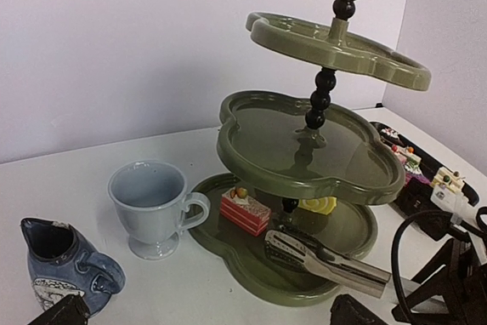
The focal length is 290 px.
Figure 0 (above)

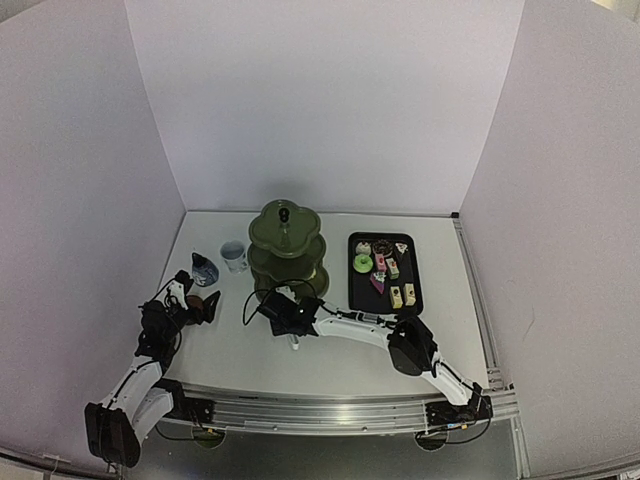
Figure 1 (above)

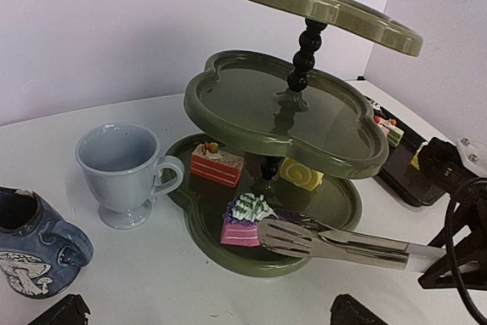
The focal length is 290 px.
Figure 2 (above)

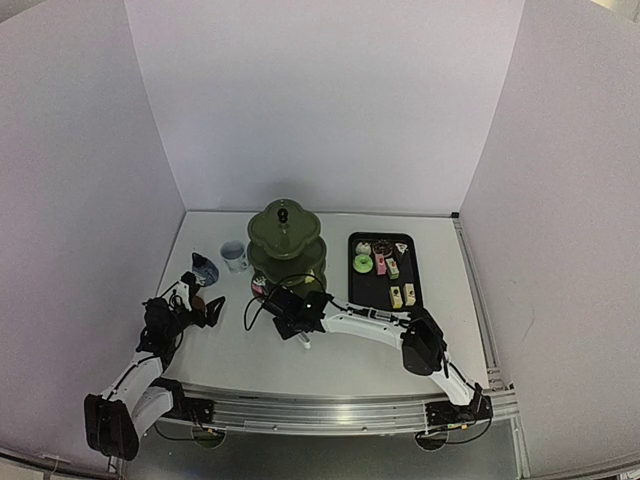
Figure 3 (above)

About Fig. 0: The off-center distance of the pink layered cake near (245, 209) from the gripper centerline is 1.8 inches to the right.
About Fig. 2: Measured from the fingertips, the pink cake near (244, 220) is 7.0 inches away.
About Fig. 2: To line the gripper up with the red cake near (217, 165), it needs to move 0.3 inches to the right.
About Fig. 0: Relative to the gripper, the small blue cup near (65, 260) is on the left.
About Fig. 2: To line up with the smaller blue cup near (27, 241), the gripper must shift left.
